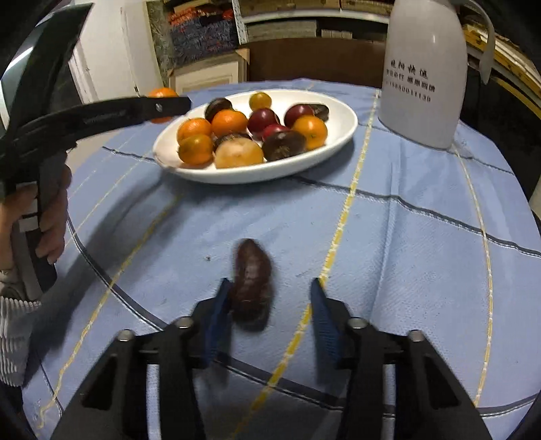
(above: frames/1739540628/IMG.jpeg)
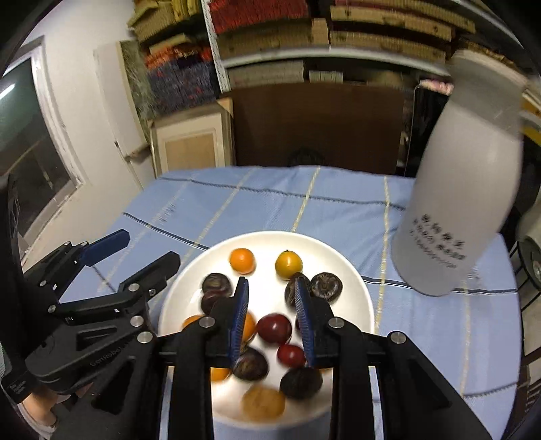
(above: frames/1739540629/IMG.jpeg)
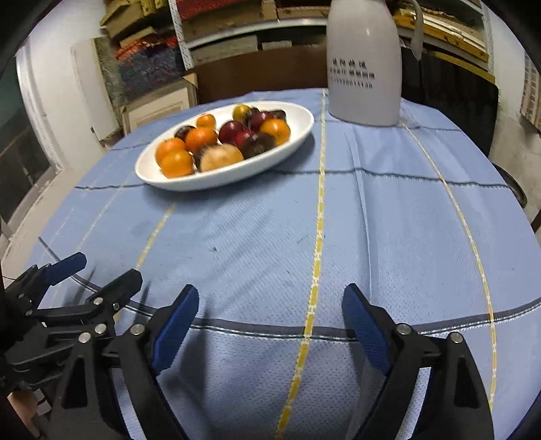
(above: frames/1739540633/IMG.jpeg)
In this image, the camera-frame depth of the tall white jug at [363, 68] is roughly 22.0cm.
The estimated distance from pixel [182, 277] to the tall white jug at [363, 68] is 36.0cm.
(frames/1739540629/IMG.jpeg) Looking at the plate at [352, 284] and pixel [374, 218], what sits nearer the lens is the plate at [352, 284].
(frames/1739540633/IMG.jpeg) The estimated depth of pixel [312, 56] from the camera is 76.2cm.
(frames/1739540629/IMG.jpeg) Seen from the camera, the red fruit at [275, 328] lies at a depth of 19.9cm.
